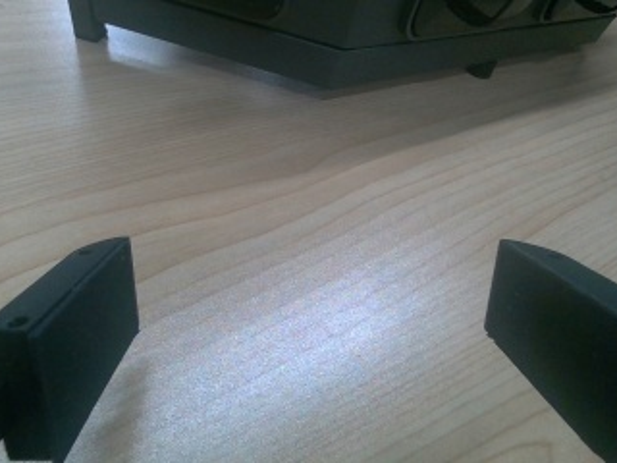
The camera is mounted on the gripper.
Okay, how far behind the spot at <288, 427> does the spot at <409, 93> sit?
13.6 centimetres
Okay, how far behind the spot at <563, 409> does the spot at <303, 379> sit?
3.5 centimetres
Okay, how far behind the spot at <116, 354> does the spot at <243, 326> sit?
3.9 centimetres
